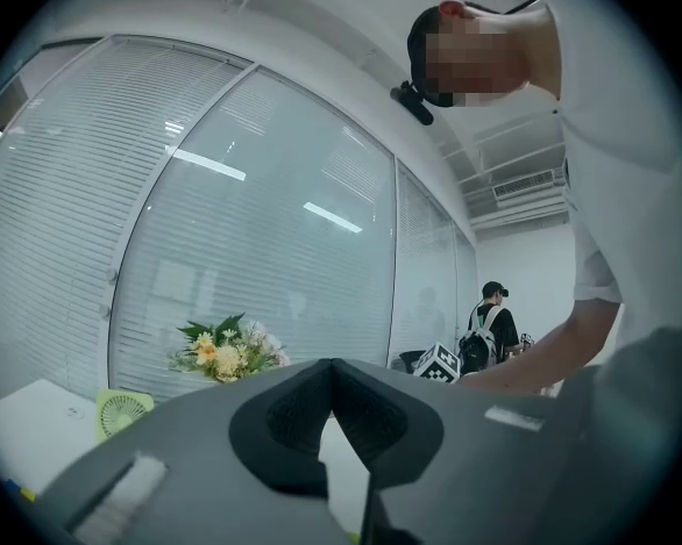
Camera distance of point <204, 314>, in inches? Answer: Approx. 16 inches
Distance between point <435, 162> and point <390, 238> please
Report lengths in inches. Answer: Approx. 69 inches
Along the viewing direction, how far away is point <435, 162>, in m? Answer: Approx. 1.87 meters
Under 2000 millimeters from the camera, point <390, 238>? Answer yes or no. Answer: Yes
